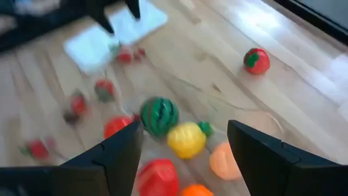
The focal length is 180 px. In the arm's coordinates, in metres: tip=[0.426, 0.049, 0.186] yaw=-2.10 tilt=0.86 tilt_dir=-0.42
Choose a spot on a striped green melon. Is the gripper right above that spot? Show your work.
Striped green melon: at (159, 115)
Going straight down, the gripper lands at: (196, 167)
Error right in the picture ≈ -0.049 m
Error up in the picture ≈ 0.065 m
Picture right, in the arm's axes = (cos(yaw), sin(yaw)) = (cos(-2.10), sin(-2.10)) = (-0.505, -0.863)
Picture up, in the arm's axes = (-sin(yaw), cos(yaw)) = (0.863, -0.505)
Move = error right * picture right + error up * picture up = -0.049 * (-0.505, -0.863) + 0.065 * (0.863, -0.505) = (0.081, 0.009) m
New position = tip + move = (0.426, 0.049) + (0.081, 0.009) = (0.507, 0.058) m
Distance to move = sqrt(0.081^2 + 0.009^2) = 0.081 m
Lined up (within 0.02 m)? 0.081 >= 0.02, so no
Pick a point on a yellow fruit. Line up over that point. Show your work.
Yellow fruit: at (186, 139)
Going straight down, the gripper lands at: (196, 167)
Error right in the picture ≈ -0.010 m
Error up in the picture ≈ 0.031 m
Picture right, in the arm's axes = (cos(yaw), sin(yaw)) = (cos(-2.10), sin(-2.10)) = (-0.505, -0.863)
Picture up, in the arm's axes = (-sin(yaw), cos(yaw)) = (0.863, -0.505)
Move = error right * picture right + error up * picture up = -0.010 * (-0.505, -0.863) + 0.031 * (0.863, -0.505) = (0.032, -0.007) m
New position = tip + move = (0.426, 0.049) + (0.032, -0.007) = (0.458, 0.042) m
Distance to move = sqrt(0.032^2 + (-0.007)^2) = 0.033 m
Lined up before the move (within 0.02 m)? 0.033 >= 0.02, so no
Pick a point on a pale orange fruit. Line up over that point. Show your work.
Pale orange fruit: at (224, 161)
Going straight down, the gripper lands at: (196, 167)
Error right in the picture ≈ 0.038 m
Error up in the picture ≈ 0.002 m
Picture right, in the arm's axes = (cos(yaw), sin(yaw)) = (cos(-2.10), sin(-2.10)) = (-0.505, -0.863)
Picture up, in the arm's axes = (-sin(yaw), cos(yaw)) = (0.863, -0.505)
Move = error right * picture right + error up * picture up = 0.038 * (-0.505, -0.863) + 0.002 * (0.863, -0.505) = (-0.017, -0.034) m
New position = tip + move = (0.426, 0.049) + (-0.017, -0.034) = (0.409, 0.015) m
Distance to move = sqrt((-0.017)^2 + (-0.034)^2) = 0.038 m
Lined up before the move (within 0.02 m)? 0.038 >= 0.02, so no
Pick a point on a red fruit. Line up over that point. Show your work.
Red fruit: at (157, 177)
Going straight down, the gripper lands at: (196, 167)
Error right in the picture ≈ -0.049 m
Error up in the picture ≈ -0.018 m
Picture right, in the arm's axes = (cos(yaw), sin(yaw)) = (cos(-2.10), sin(-2.10)) = (-0.505, -0.863)
Picture up, in the arm's axes = (-sin(yaw), cos(yaw)) = (0.863, -0.505)
Move = error right * picture right + error up * picture up = -0.049 * (-0.505, -0.863) + (-0.018) * (0.863, -0.505) = (0.009, 0.051) m
New position = tip + move = (0.426, 0.049) + (0.009, 0.051) = (0.435, 0.100) m
Distance to move = sqrt(0.009^2 + 0.051^2) = 0.052 m
Lined up before the move (within 0.02 m)? 0.052 >= 0.02, so no
